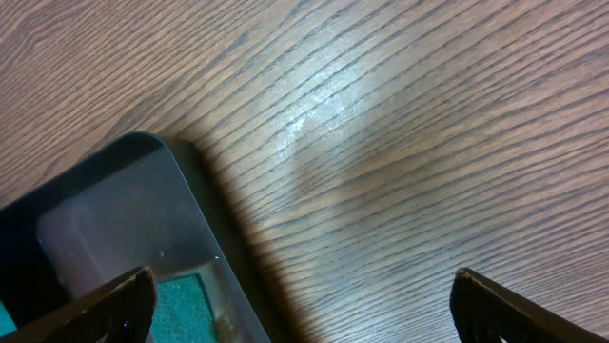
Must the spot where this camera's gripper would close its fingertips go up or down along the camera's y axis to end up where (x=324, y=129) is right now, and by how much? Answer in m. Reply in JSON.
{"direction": "up", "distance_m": 0.062}

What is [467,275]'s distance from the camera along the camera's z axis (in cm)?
8.7

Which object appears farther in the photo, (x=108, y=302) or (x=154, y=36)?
(x=154, y=36)

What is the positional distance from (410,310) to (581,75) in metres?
0.18

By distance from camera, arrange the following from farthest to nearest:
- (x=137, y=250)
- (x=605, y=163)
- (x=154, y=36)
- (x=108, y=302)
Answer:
(x=137, y=250), (x=154, y=36), (x=605, y=163), (x=108, y=302)

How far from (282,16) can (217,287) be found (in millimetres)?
202

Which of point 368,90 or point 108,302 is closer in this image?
point 108,302

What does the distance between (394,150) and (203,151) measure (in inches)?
5.29

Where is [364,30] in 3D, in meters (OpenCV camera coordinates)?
(0.040, -0.088, 0.193)

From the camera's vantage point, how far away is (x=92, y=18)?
223 mm

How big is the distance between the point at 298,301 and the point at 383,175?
114 mm

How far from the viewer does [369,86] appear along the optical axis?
0.20 meters

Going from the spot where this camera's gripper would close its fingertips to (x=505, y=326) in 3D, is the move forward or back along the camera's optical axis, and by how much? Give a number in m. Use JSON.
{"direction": "back", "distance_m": 0.024}

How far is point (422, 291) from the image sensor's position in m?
0.21

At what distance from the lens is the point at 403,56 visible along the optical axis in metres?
0.19

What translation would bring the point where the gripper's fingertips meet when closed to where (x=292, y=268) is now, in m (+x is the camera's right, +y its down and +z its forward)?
(-0.007, 0.037, 0.133)

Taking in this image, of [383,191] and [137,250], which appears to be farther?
[137,250]

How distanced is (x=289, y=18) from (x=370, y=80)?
6.6 centimetres

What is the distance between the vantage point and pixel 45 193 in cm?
22.7

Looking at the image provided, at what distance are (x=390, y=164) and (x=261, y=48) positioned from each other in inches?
4.54

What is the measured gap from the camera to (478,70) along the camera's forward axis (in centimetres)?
18.5

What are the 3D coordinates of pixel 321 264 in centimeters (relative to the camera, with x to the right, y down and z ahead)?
(1.4, 6.8, 22.4)

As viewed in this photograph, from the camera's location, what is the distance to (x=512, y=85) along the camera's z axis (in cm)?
18.3

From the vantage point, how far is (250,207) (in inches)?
8.89

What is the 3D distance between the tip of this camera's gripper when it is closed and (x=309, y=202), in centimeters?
12.3

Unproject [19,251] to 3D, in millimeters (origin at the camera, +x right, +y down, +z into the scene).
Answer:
(-230, 66, 250)

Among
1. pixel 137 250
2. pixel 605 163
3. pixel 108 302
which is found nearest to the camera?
pixel 108 302
